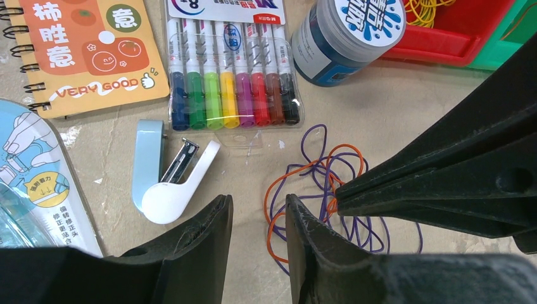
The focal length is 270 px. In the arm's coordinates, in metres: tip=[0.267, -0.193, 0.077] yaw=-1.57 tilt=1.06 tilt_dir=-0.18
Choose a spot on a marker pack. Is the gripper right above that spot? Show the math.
Marker pack: at (230, 59)
Spot straight below the gripper: (235, 203)
Offset right in the picture ~ -0.011 m
Offset up in the picture ~ 0.109 m
Picture right, in the arm's axes = (cos(yaw), sin(yaw)) = (cos(-1.57), sin(-1.57)) = (0.001, -1.000)
Picture up, in the arm's axes = (-sin(yaw), cos(yaw)) = (1.000, 0.001)
Move = offset right * picture right + offset up * picture up = -0.011 * (0.001, -1.000) + 0.109 * (1.000, 0.001) = (0.109, 0.011) m
New position = tip + move = (0.267, -0.193) + (0.109, 0.011) = (0.376, -0.182) m
Length of the move = sqrt(0.109**2 + 0.011**2) = 0.110 m
Lined up (within 0.02 m)? 0.110 >= 0.02, so no
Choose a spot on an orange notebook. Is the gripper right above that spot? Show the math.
Orange notebook: at (86, 50)
Spot straight below the gripper: (235, 203)
Offset right in the picture ~ -0.107 m
Offset up in the picture ~ 0.098 m
Picture right, in the arm's axes = (cos(yaw), sin(yaw)) = (cos(-1.57), sin(-1.57)) = (0.001, -1.000)
Picture up, in the arm's axes = (-sin(yaw), cos(yaw)) = (1.000, 0.001)
Move = offset right * picture right + offset up * picture up = -0.107 * (0.001, -1.000) + 0.098 * (1.000, 0.001) = (0.098, 0.107) m
New position = tip + move = (0.267, -0.193) + (0.098, 0.107) = (0.365, -0.086) m
Length of the move = sqrt(0.098**2 + 0.107**2) = 0.145 m
Lined up (within 0.02 m)? 0.145 >= 0.02, so no
